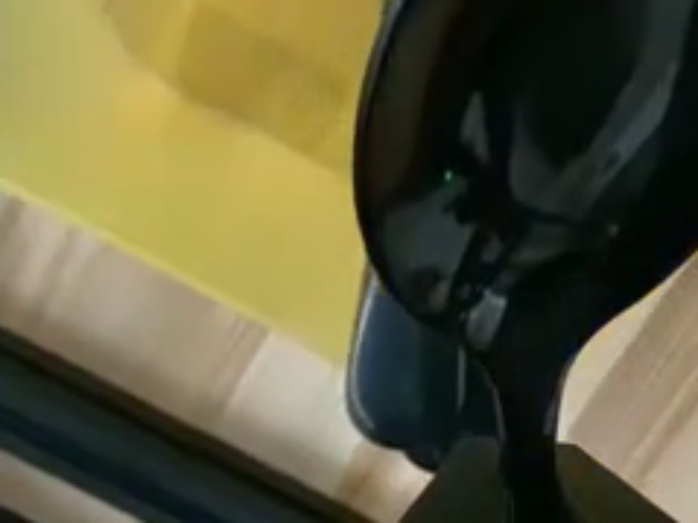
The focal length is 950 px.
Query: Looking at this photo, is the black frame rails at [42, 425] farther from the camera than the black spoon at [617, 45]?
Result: yes
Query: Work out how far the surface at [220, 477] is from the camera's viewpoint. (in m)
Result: 0.246 m
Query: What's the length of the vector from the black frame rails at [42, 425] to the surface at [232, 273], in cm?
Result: 9.0 cm
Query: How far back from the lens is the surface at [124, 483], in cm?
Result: 24.5 cm
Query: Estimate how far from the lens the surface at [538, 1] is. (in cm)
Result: 7.0 cm
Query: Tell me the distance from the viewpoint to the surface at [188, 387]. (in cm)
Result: 25.1 cm
